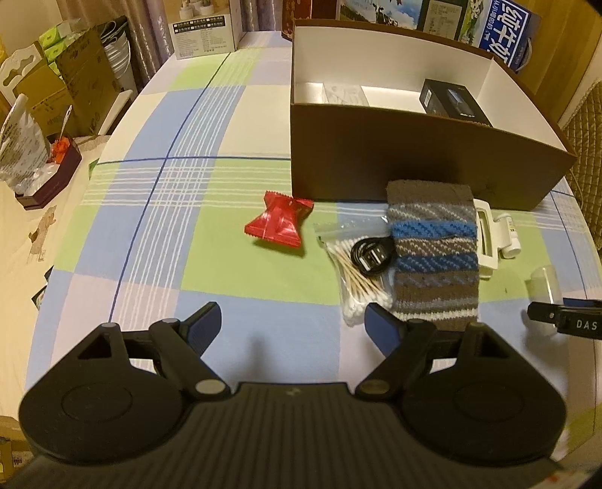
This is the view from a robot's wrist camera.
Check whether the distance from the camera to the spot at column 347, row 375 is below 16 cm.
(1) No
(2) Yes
1
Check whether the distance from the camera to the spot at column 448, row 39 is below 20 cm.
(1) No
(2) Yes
1
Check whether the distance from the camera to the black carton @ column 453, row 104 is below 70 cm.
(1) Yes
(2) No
1
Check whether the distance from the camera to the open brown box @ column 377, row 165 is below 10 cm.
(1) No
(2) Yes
1
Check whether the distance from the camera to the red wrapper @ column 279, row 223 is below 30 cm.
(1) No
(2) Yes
2
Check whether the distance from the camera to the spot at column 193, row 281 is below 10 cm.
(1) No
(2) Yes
1
